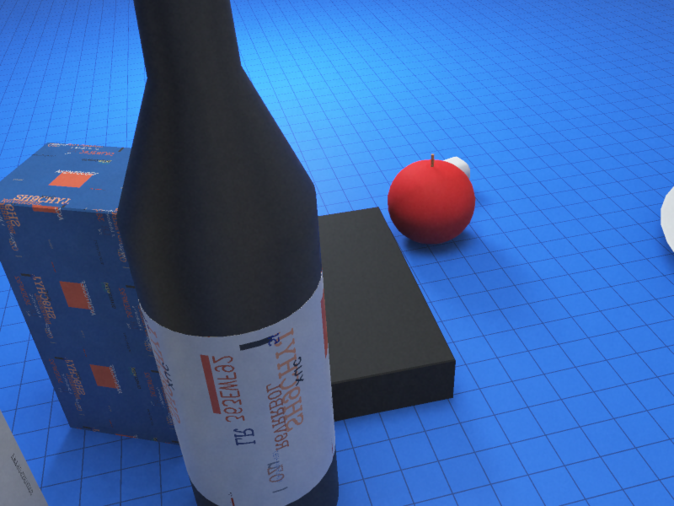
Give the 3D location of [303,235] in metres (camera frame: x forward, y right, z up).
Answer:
(0.250, -0.012, 0.006)

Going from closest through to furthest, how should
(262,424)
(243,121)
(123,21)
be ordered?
(243,121) → (262,424) → (123,21)

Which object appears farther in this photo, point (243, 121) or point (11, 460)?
point (11, 460)

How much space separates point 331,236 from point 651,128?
1.292ft

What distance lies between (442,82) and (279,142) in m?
0.62

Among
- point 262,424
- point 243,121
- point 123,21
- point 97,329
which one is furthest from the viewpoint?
point 123,21

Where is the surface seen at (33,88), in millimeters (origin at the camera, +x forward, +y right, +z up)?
(871, -389, 211)

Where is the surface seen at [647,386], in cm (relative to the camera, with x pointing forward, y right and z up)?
(41.8, 19.1, -8.2)

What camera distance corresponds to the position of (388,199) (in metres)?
0.54

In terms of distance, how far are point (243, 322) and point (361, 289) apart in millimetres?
212

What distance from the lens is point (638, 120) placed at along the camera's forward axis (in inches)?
28.09

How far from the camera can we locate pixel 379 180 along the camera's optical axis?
0.64m

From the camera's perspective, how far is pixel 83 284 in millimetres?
336

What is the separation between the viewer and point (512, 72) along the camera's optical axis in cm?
83.6

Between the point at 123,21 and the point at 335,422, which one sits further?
the point at 123,21

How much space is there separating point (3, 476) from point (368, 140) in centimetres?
49.7

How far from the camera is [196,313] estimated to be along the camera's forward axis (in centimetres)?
24.6

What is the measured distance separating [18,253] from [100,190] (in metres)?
0.06

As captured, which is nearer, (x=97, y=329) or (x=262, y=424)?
(x=262, y=424)

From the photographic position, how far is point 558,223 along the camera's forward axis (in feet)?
1.85

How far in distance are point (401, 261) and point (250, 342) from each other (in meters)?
0.24

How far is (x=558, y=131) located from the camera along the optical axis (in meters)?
0.70

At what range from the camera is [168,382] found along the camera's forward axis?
11.12 inches
